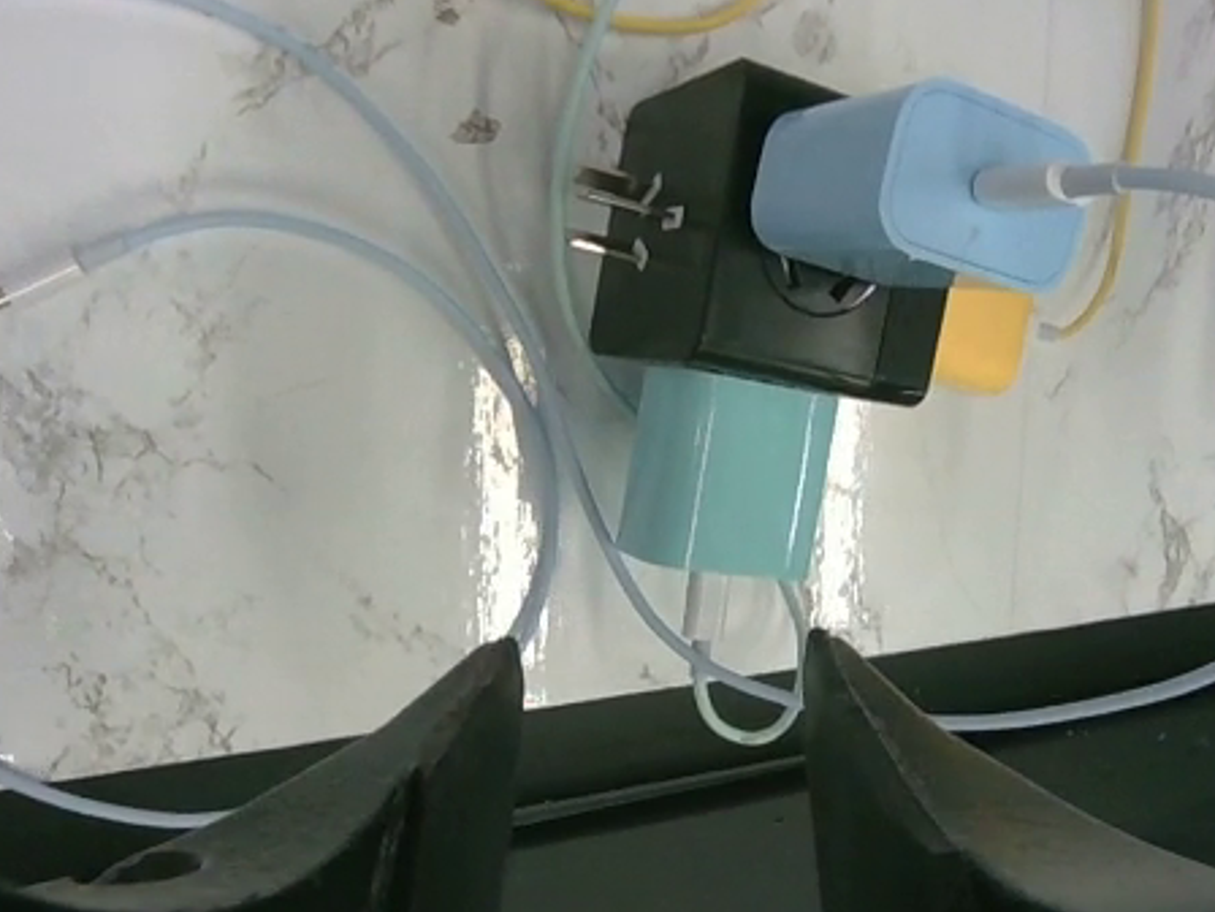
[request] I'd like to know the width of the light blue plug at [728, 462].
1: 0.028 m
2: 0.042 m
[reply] 2
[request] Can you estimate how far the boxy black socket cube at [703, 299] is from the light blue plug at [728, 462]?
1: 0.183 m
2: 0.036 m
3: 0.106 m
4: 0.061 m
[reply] 2
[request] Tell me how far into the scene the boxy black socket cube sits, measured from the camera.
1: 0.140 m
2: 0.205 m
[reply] 2
